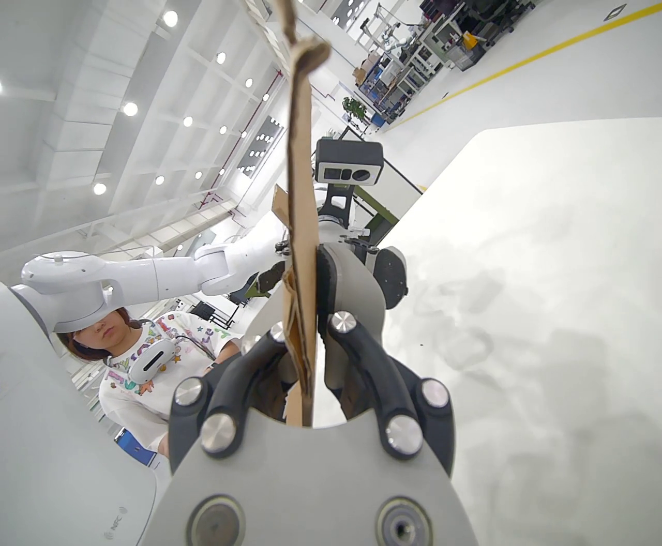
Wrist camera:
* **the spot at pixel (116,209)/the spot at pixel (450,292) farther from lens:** the spot at pixel (116,209)
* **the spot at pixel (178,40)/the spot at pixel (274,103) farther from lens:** the spot at pixel (274,103)
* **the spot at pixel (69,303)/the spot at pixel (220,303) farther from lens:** the spot at pixel (220,303)
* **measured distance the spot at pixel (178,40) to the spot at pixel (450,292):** 5.3 m
